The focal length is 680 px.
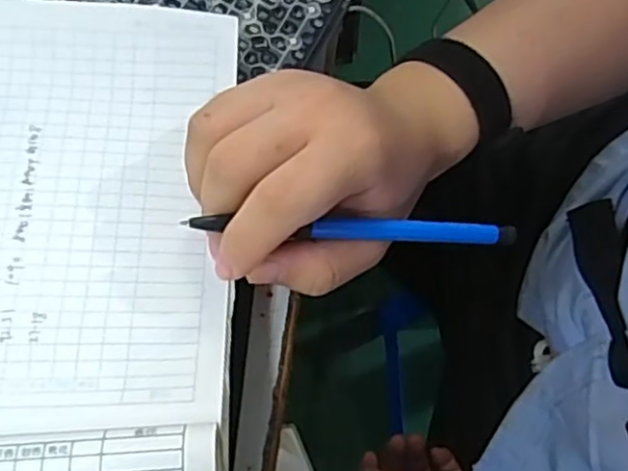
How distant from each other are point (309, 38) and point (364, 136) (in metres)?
0.099

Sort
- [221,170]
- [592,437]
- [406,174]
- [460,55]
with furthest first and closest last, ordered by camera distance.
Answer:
[592,437], [460,55], [406,174], [221,170]

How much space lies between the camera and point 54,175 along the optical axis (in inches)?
11.55

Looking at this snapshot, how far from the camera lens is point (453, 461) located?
54.3 cm

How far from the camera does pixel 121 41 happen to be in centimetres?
31.2

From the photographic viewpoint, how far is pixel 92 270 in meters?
0.281

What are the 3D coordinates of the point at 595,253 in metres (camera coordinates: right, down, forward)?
(0.188, 0.012, 0.443)

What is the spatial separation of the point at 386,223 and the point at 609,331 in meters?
0.225

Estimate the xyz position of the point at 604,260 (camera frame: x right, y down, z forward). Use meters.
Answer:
(0.191, 0.016, 0.436)

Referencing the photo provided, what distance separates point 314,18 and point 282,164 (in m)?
0.116

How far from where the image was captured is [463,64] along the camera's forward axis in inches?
13.23

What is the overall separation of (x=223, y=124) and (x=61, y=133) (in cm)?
8.8

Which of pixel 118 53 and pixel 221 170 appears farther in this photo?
pixel 118 53

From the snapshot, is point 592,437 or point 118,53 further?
point 592,437

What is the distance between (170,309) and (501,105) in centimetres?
18.8

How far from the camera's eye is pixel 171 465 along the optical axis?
0.232 metres

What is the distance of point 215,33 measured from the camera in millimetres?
315

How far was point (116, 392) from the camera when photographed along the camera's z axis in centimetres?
26.1

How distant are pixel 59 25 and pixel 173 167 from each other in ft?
0.276

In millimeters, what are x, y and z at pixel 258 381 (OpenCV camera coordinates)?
(-24, 65, 303)

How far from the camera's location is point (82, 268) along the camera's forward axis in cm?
28.1

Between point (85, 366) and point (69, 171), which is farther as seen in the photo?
point (69, 171)

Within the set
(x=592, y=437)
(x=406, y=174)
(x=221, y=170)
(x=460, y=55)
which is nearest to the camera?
(x=221, y=170)
